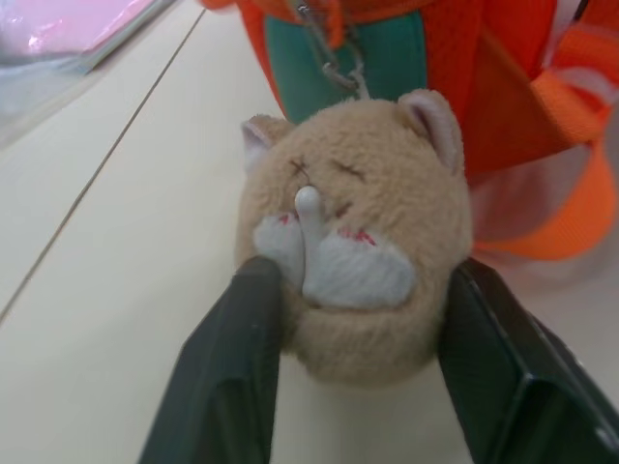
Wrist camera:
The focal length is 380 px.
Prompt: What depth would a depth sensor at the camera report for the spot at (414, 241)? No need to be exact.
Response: 8 cm

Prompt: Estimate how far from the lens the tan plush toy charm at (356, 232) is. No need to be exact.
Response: 8 cm

